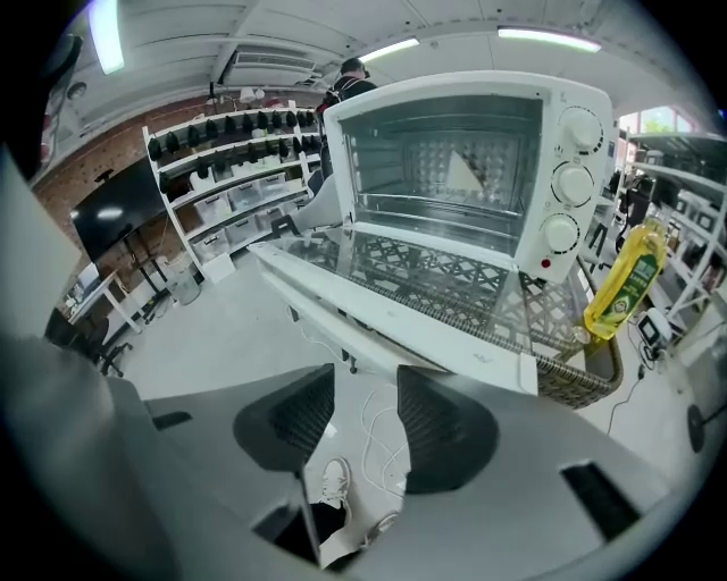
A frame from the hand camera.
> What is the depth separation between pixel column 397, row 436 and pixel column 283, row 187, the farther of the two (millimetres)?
1771 mm
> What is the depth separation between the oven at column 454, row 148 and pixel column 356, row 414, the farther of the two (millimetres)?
291 mm
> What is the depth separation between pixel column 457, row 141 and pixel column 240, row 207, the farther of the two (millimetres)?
1544 mm
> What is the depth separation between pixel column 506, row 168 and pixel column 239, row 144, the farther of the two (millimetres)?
1232 mm
